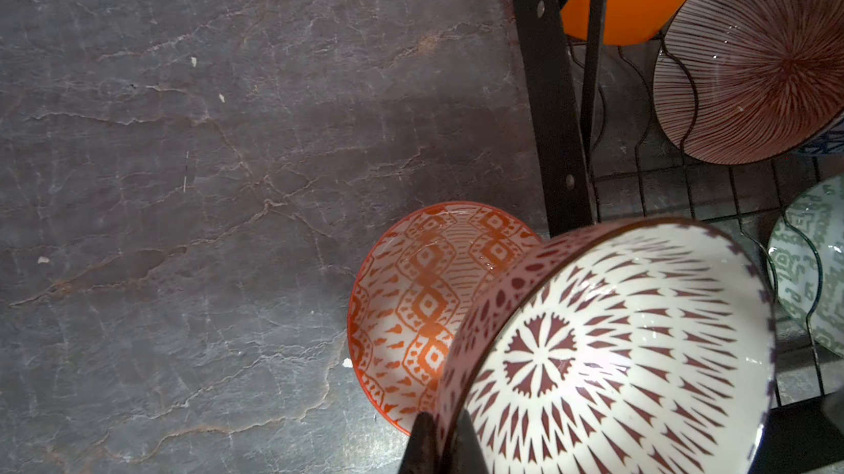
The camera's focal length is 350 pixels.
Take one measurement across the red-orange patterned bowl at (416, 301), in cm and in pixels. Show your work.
Real size ≈ 10.6 cm
Edges: (363, 390), (482, 203)
Apparent size = sqrt((482 - 363)^2 + (390 - 203)^2) = 222 px
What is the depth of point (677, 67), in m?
0.24
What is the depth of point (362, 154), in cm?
23.3
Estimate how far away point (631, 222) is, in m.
0.09
